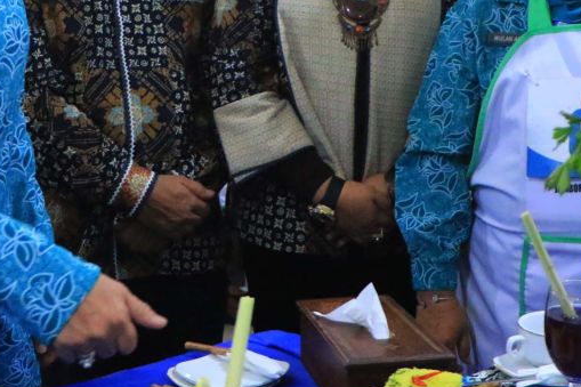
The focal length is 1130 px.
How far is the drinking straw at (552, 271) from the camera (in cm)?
114.1
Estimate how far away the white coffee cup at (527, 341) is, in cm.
138.4
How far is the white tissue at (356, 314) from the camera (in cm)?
139.4
